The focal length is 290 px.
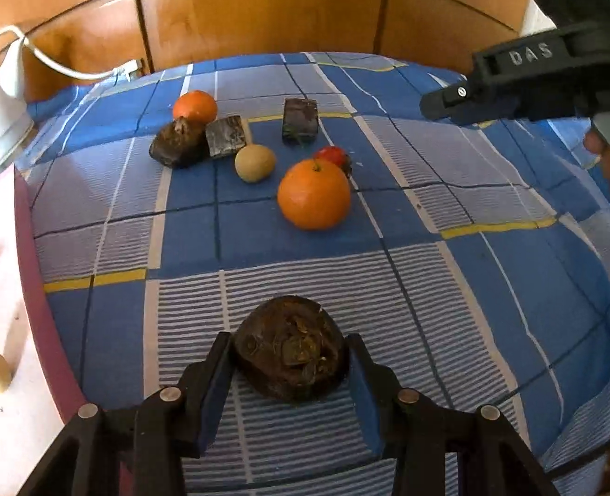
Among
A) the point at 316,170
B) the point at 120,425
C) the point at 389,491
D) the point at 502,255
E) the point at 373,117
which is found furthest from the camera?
the point at 373,117

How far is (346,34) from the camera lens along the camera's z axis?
391 mm

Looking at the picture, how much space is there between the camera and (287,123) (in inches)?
8.09

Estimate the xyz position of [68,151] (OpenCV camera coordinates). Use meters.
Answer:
(-0.236, -0.103, 0.204)

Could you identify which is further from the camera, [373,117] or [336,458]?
[373,117]

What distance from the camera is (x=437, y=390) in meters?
0.114

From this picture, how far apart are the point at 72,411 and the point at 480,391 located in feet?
0.615

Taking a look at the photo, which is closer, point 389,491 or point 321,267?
point 389,491

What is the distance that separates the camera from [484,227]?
185mm

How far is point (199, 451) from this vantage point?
0.184ft

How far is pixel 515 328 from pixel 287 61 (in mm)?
403

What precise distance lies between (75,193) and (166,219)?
101 millimetres

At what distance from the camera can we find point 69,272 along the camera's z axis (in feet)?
0.433

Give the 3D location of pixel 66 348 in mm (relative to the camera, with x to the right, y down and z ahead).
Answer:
(-125, 51, 105)

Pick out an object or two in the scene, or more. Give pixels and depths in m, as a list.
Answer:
- dark shrivelled fruit (290, 348): 0.098 m
- checked bedsheet (452, 294): 0.148 m

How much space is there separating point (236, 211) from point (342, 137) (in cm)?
12.3

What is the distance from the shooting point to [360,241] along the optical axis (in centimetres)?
16.6

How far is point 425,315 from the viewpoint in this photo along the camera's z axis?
0.139 metres
